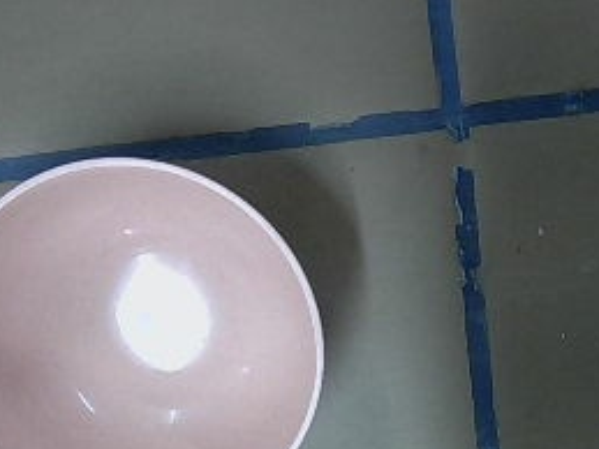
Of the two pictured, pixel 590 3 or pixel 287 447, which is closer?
pixel 287 447

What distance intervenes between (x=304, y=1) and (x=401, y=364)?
6.42 inches

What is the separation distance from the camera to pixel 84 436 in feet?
1.526

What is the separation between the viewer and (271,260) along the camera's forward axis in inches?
17.26

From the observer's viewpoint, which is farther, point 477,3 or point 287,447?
point 477,3

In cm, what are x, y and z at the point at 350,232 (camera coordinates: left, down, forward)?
(-2.3, 0.4, 47.6)

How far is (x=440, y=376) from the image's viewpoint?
1.572ft

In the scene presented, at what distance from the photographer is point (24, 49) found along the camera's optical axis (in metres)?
0.478

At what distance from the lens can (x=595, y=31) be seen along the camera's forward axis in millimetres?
460

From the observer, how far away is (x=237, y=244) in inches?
17.84

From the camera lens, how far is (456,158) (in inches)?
18.47

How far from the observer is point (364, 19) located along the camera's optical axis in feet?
1.530

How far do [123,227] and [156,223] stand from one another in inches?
0.60

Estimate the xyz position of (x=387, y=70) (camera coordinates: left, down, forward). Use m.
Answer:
(-0.038, -0.065, 0.468)

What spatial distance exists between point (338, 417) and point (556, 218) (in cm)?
13.3

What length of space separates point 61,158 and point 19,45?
50mm

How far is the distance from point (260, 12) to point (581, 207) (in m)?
0.162

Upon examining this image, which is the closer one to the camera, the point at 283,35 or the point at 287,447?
the point at 287,447

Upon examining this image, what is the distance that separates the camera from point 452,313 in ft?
1.562

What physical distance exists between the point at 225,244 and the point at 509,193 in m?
0.126

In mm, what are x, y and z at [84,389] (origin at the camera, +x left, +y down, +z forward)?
(95, 73, 479)
